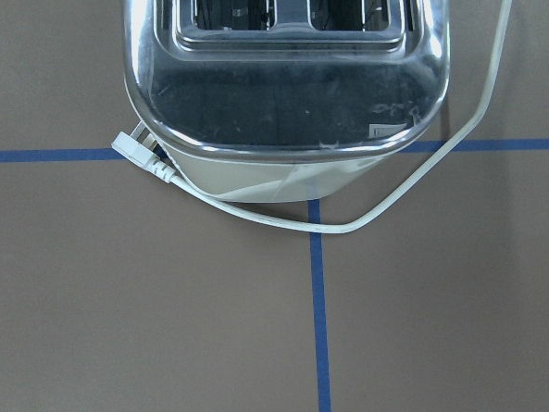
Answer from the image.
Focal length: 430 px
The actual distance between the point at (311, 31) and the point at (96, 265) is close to 26.3cm.
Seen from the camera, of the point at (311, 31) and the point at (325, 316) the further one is the point at (325, 316).
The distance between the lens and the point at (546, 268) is 38.2cm.
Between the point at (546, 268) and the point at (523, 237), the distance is 3.4cm.
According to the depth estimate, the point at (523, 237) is 38.4cm from the camera.
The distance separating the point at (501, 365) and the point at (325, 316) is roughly 15.7cm.
